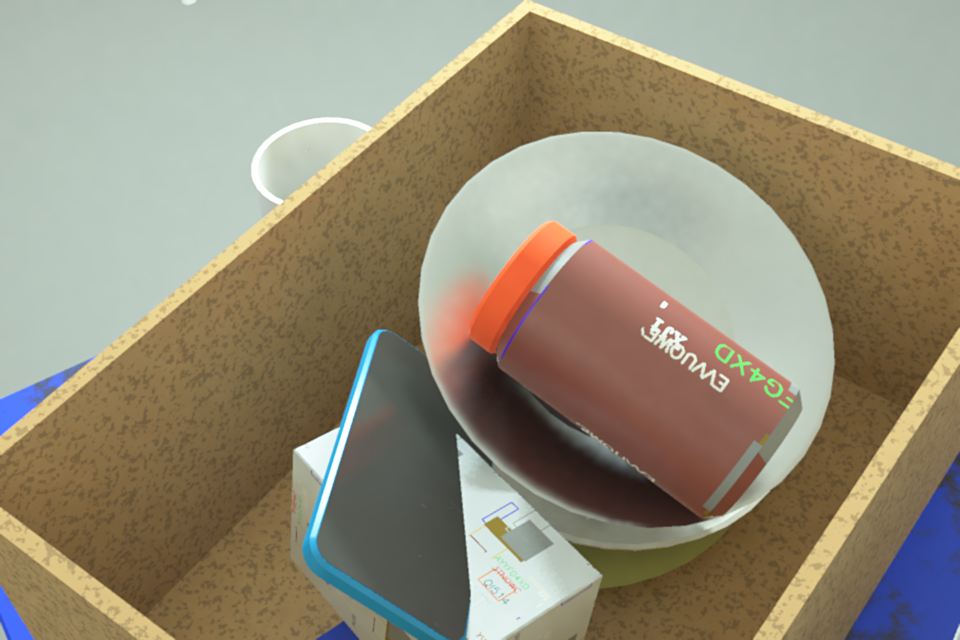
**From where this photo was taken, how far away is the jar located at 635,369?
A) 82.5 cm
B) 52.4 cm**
B) 52.4 cm

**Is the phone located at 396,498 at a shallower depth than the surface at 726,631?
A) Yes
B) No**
A) Yes

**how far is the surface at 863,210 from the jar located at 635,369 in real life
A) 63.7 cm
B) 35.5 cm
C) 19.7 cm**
C) 19.7 cm

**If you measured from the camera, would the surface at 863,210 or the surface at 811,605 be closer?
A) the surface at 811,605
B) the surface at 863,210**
A) the surface at 811,605

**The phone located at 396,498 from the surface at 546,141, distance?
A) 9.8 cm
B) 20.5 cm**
B) 20.5 cm

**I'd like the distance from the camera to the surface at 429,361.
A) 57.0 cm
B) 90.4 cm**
A) 57.0 cm

